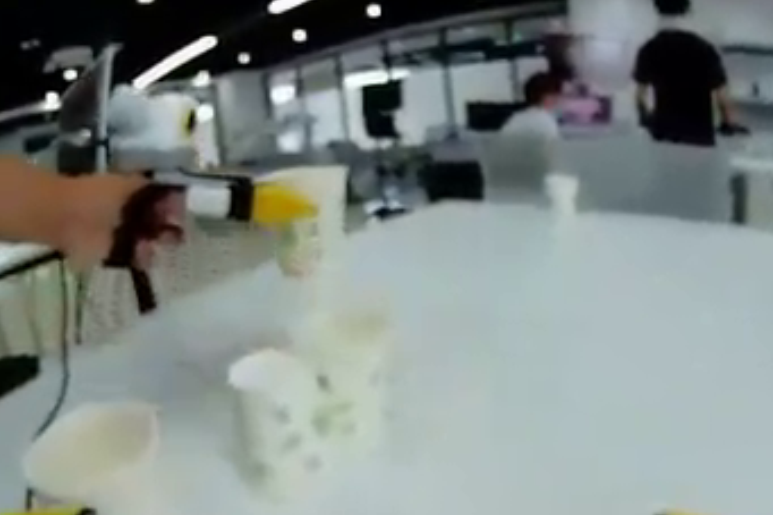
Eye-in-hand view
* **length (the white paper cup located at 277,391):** 10 centimetres
